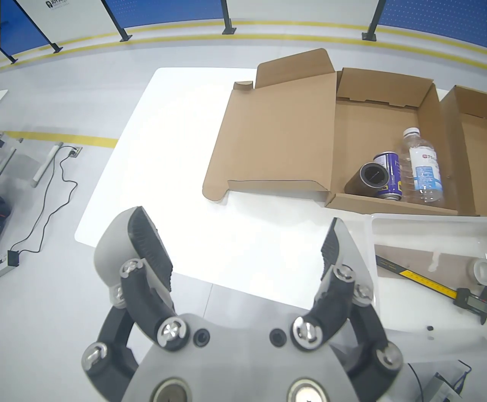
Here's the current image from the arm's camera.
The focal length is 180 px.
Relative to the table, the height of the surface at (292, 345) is 12 inches.
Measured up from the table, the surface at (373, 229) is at 0 inches.
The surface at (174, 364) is 12 inches above the table.
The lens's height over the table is 15 inches.
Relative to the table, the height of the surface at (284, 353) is 12 inches.
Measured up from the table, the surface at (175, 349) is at 12 inches.
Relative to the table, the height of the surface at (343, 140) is 0 inches.
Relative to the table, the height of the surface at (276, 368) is 12 inches.
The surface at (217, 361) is 12 inches above the table.
